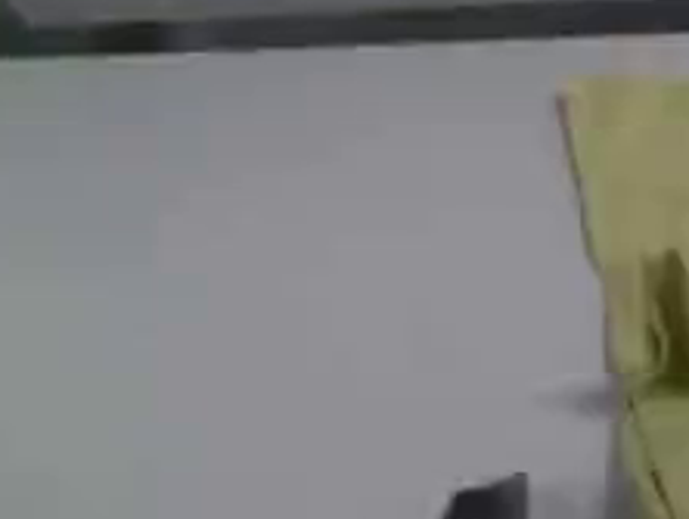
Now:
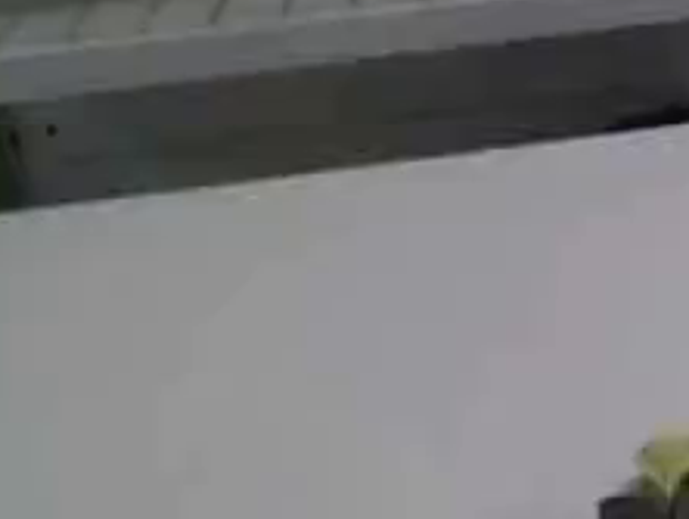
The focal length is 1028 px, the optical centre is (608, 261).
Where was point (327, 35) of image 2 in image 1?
out of view
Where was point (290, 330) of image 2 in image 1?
[386, 122]
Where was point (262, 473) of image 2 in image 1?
[361, 182]
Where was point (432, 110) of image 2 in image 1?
hidden
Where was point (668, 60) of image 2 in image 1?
out of view
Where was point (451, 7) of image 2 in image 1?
out of view
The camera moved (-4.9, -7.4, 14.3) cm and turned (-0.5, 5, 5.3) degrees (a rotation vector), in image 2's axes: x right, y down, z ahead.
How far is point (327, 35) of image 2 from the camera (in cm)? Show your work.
Match in image 1: out of view, so can't triangulate
Estimated depth ≈ 82.5 cm
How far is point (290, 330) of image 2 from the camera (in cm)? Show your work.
Match in image 1: (386, 122)
Lens distortion: small
Corrected for the turn = (386, 122) rotated by (0.5, -5, -5.3) degrees = (277, 135)
Disparity in y = 135 - 330 = -195 px
Pixels from centre = 135 - 261 = -126 px
Depth = (focal length × move down - pixels from centre × move ahead) / disparity = (1028 × (-7.4) - (-126) × 14.3) / (-195) = (-7607.2 - (-1801.8)) / (-195) = -5805.4 / (-195) = 29.8 cm
